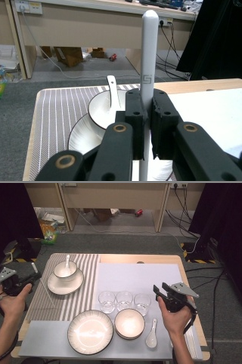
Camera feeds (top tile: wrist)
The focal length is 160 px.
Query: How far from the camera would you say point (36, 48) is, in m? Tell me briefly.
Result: I'd estimate 1.98 m.
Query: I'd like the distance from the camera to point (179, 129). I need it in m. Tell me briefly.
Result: Close to 0.07 m.
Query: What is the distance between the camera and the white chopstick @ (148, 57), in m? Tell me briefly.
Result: Looks like 0.08 m.
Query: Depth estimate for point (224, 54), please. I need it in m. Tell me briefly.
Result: Roughly 1.43 m from the viewpoint.
